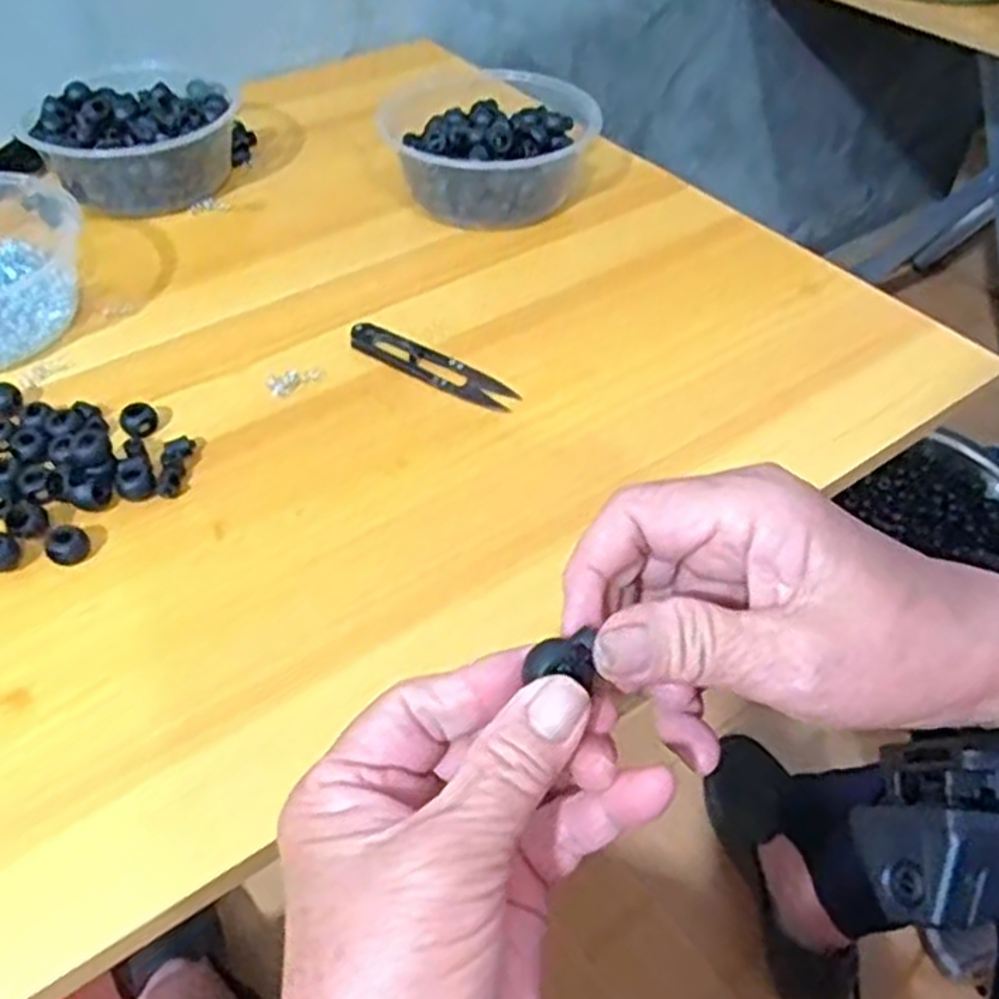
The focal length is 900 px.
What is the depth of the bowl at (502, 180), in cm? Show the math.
Endpoints: (377, 127), (602, 127)
Actual size: about 14.8 cm
Size in the image = 602 - 377 = 225 px
Distance from the camera = focal length * actual size / size in the image = 900 * 14.8 / 225 = 59.2 cm
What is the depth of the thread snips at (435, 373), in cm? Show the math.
Endpoints: (353, 325), (515, 400)
Actual size: about 9.6 cm
Size in the image = sqrt((515 - 353)^2 + (400 - 325)^2) = 179 px
Distance from the camera = focal length * actual size / size in the image = 900 * 9.6 / 179 = 48.3 cm
